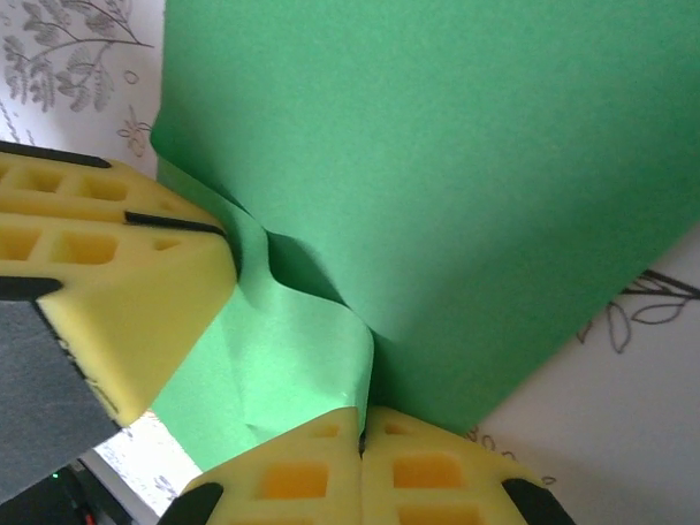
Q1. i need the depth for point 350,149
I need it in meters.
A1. 0.07

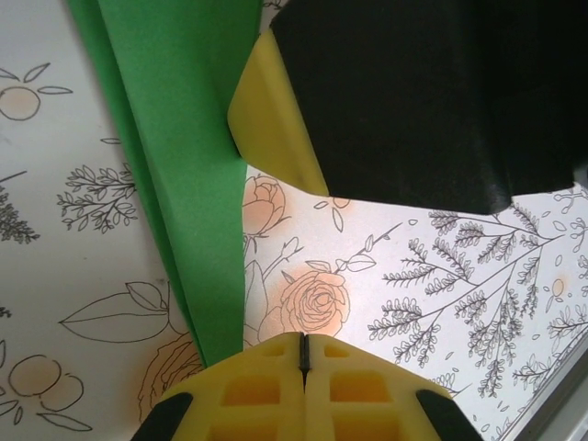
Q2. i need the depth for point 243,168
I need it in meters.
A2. 0.11

